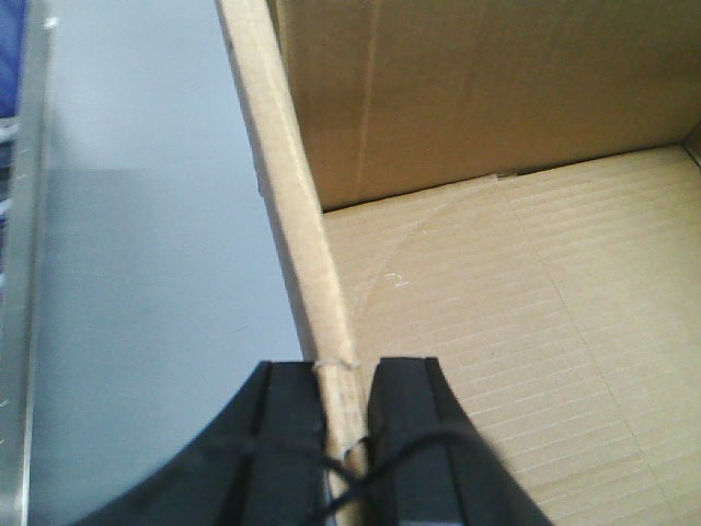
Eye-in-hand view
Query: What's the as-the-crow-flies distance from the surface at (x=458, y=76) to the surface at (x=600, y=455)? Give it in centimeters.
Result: It's about 20.9 centimeters.
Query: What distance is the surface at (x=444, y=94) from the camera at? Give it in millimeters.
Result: It's roughly 290 millimeters from the lens.
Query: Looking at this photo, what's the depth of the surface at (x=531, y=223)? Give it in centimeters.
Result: Close to 34.2 centimeters.
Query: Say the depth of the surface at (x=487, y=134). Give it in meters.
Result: Roughly 0.328 meters.
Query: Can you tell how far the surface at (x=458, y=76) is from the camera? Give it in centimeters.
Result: 28.0 centimeters or so.
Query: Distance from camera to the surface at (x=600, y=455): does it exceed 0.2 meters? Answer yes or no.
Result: yes
